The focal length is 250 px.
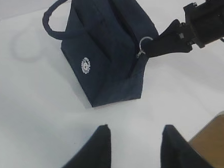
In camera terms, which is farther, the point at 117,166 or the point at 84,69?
the point at 84,69

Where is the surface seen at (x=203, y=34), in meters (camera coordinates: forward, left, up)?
(0.392, -0.148, 0.081)

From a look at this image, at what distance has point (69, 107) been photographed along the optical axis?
52.9 cm

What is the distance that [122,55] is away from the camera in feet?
1.51

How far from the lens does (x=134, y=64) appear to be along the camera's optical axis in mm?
474

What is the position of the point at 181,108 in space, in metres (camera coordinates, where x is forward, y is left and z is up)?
(0.559, -0.157, -0.055)

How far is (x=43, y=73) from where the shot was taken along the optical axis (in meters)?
0.58

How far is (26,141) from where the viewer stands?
47.1 cm

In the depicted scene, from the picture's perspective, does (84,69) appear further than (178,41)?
Yes

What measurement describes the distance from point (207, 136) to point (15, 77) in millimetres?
1147

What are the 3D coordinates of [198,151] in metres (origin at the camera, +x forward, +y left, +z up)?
(1.319, -0.463, -0.360)

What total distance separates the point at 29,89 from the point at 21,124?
8.5 centimetres

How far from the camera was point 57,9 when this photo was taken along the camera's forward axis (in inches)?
29.58

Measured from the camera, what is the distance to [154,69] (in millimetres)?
634

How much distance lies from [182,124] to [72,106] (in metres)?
0.24

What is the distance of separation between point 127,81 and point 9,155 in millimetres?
246

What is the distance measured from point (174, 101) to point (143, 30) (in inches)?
8.06

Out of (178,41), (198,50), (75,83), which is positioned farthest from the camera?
(198,50)

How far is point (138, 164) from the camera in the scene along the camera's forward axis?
46.1 centimetres

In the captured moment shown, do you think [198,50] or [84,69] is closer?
[84,69]

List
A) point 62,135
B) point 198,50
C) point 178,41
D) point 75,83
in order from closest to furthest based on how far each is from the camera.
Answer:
point 178,41 → point 62,135 → point 75,83 → point 198,50

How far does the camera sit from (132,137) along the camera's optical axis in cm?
49.7

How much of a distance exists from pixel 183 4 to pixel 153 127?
21.44 inches
